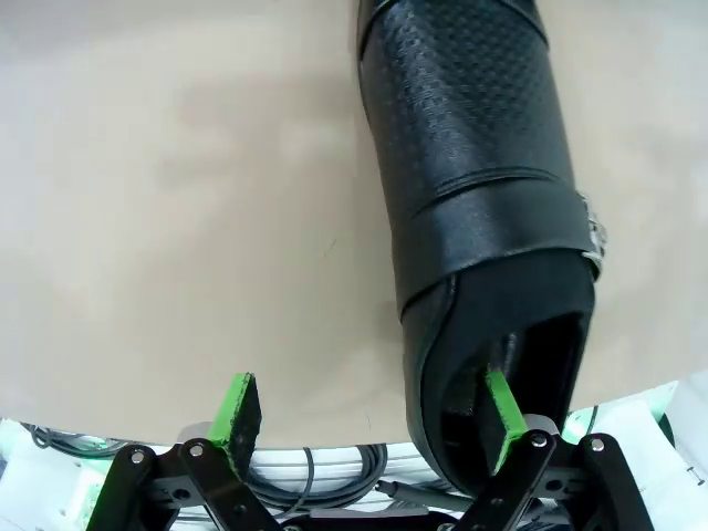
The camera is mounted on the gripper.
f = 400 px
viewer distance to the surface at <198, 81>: 0.154 metres
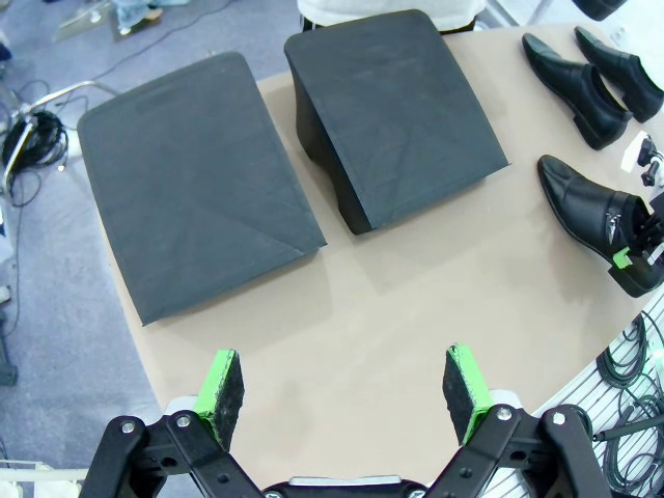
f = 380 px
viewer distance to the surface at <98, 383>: 1.141 metres
